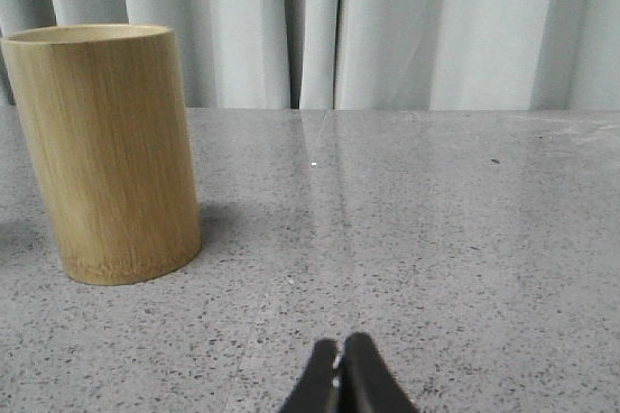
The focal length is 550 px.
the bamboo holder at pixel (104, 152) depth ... 27.0cm
